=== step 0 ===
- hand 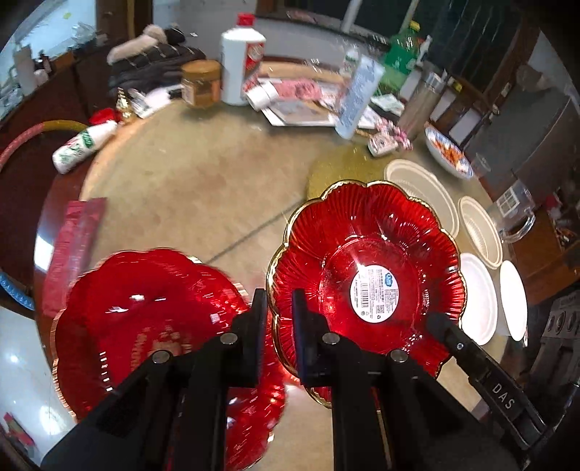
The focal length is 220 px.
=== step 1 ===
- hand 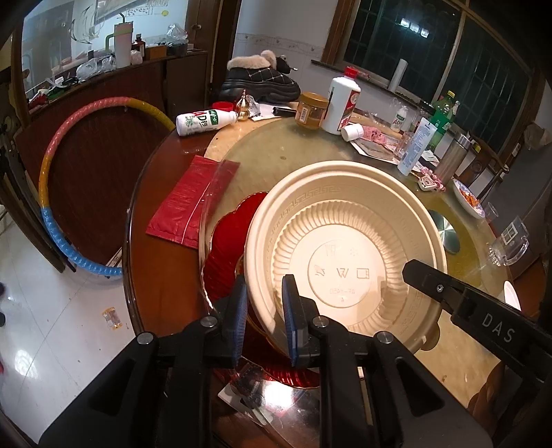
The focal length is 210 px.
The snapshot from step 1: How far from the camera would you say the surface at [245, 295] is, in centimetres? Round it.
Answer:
about 10 centimetres
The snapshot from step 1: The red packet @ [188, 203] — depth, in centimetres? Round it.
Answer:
about 29 centimetres
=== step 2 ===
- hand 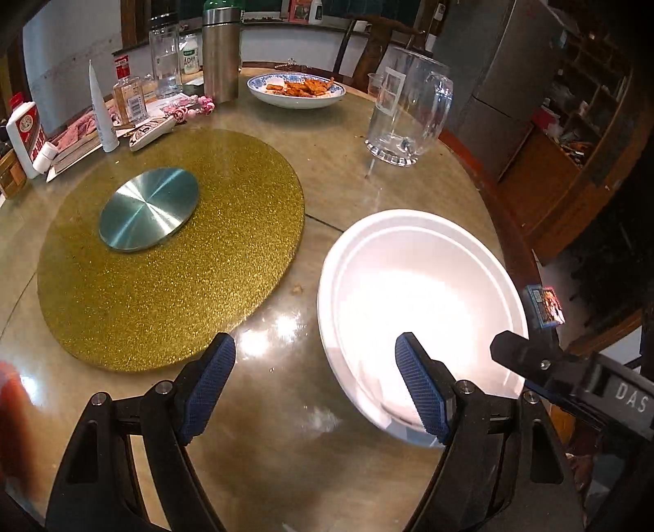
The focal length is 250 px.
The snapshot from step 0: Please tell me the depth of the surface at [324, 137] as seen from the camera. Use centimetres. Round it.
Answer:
about 39 centimetres
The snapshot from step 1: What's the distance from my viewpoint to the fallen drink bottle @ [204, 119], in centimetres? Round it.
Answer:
about 41 centimetres
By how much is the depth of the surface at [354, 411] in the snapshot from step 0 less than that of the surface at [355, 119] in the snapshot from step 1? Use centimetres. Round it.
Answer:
66 centimetres
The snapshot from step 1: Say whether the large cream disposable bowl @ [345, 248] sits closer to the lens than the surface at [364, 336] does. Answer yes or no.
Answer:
no
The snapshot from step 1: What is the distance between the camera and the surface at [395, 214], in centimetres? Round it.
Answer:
about 15 centimetres
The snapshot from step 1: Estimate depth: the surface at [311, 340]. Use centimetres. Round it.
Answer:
about 7 centimetres
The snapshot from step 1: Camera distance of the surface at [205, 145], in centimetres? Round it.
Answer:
about 41 centimetres
